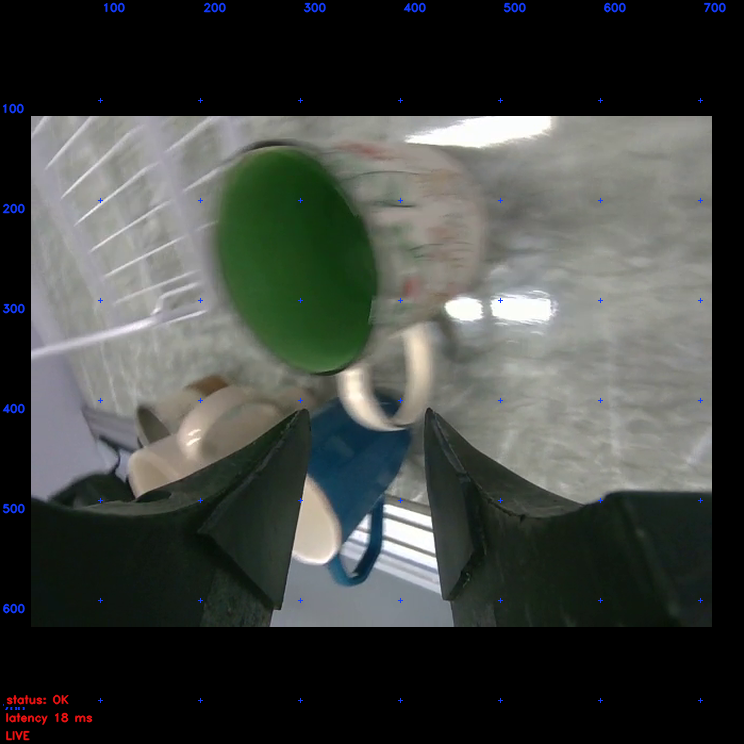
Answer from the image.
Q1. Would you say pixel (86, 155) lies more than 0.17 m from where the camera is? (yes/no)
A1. yes

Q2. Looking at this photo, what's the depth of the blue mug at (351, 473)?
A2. About 0.255 m.

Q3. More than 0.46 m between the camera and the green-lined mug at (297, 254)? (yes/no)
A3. no

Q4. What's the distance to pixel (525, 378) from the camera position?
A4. The depth is 0.260 m.

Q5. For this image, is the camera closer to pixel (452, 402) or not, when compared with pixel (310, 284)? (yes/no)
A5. no

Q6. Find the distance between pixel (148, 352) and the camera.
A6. I'd estimate 0.518 m.

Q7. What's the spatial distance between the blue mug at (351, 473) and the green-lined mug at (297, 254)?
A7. Estimated: 0.135 m.

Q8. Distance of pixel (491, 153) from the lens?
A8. Close to 0.221 m.

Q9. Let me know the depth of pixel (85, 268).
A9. Its depth is about 0.523 m.

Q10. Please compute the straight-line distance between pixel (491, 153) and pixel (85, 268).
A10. Looks like 0.527 m.

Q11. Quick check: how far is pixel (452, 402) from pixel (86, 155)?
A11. approx 0.447 m

